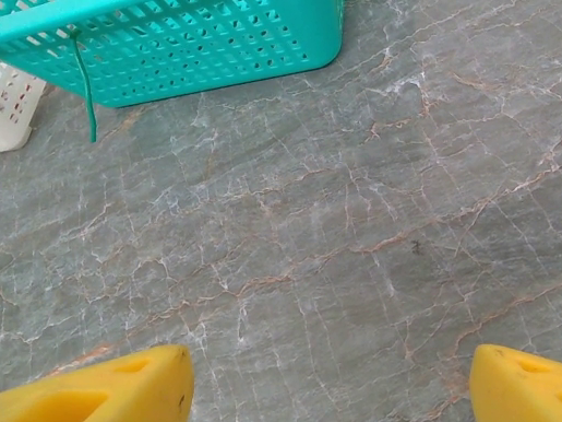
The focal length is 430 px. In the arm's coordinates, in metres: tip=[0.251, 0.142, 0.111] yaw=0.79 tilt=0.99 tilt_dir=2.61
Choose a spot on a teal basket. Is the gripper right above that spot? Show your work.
Teal basket: at (154, 22)
Going straight down, the gripper lands at: (414, 395)
Error right in the picture ≈ -0.102 m
Error up in the picture ≈ 0.173 m
Picture right, in the arm's axes = (cos(yaw), sin(yaw)) = (cos(0.79), sin(0.79)) = (0.704, 0.710)
Picture up, in the arm's axes = (-sin(yaw), cos(yaw)) = (-0.710, 0.704)
Move = error right * picture right + error up * picture up = -0.102 * (0.704, 0.710) + 0.173 * (-0.710, 0.704) = (-0.195, 0.049) m
New position = tip + move = (0.251, 0.142) + (-0.195, 0.049) = (0.056, 0.191) m
Length of the move = sqrt((-0.195)^2 + 0.049^2) = 0.201 m
Lined up (within 0.02 m)? 0.201 >= 0.02, so no
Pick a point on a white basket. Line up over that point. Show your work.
White basket: at (9, 93)
Going straight down, the gripper lands at: (414, 395)
Error right in the picture ≈ -0.284 m
Error up in the picture ≈ 0.217 m
Picture right, in the arm's axes = (cos(yaw), sin(yaw)) = (cos(0.79), sin(0.79)) = (0.704, 0.710)
Picture up, in the arm's axes = (-sin(yaw), cos(yaw)) = (-0.710, 0.704)
Move = error right * picture right + error up * picture up = -0.284 * (0.704, 0.710) + 0.217 * (-0.710, 0.704) = (-0.354, -0.049) m
New position = tip + move = (0.251, 0.142) + (-0.354, -0.049) = (-0.103, 0.093) m
Length of the move = sqrt((-0.354)^2 + (-0.049)^2) = 0.357 m
Lined up before moving (within 0.02 m)? 0.357 >= 0.02, so no
